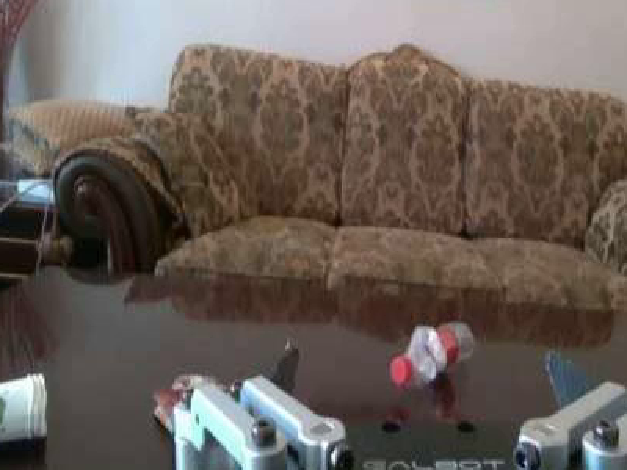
the red-capped bottle at (427, 354) z distance from camera: 0.84 m
estimated depth of pixel (173, 49): 2.53 m
estimated depth of pixel (375, 320): 1.09 m
pixel (86, 107) z distance from camera: 2.24 m
